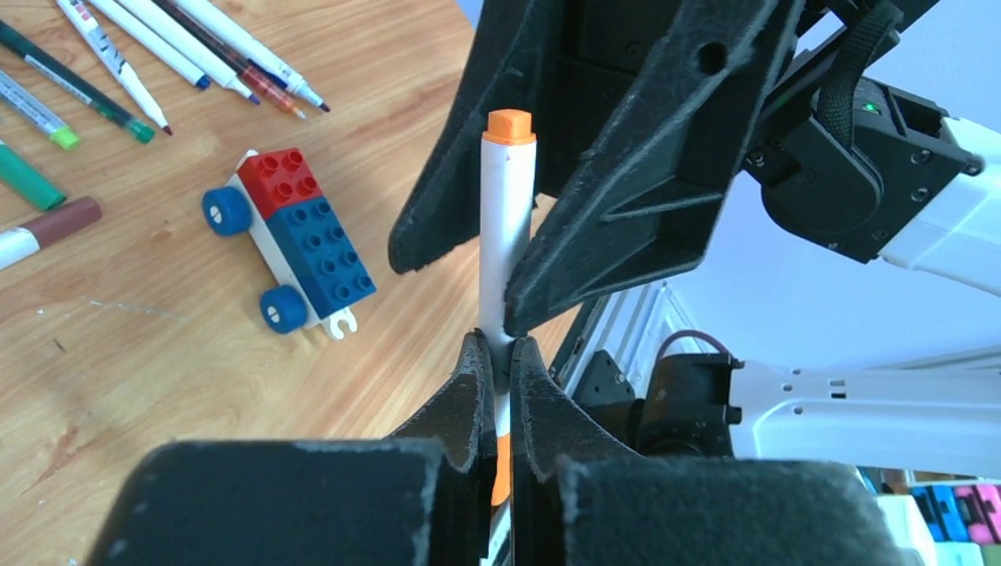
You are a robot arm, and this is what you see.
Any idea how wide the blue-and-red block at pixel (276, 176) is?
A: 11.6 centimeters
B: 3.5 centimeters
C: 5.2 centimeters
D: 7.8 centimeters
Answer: B
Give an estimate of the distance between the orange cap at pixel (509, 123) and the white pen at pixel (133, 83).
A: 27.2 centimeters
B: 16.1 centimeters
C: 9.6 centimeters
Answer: A
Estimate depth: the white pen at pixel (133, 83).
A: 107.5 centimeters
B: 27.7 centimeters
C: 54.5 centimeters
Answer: B
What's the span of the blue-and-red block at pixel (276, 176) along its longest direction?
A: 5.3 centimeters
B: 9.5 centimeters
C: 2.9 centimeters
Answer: B
